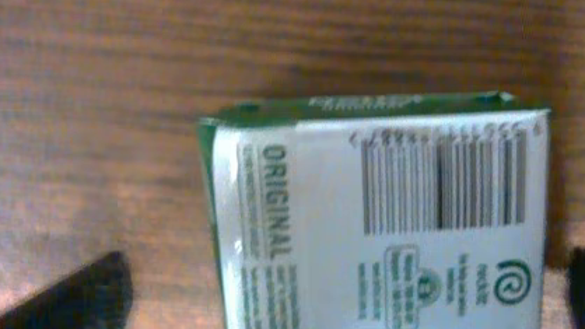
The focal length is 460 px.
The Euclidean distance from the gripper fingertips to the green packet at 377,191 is 3.4 centimeters.
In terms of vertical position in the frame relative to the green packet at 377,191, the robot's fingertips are further down.
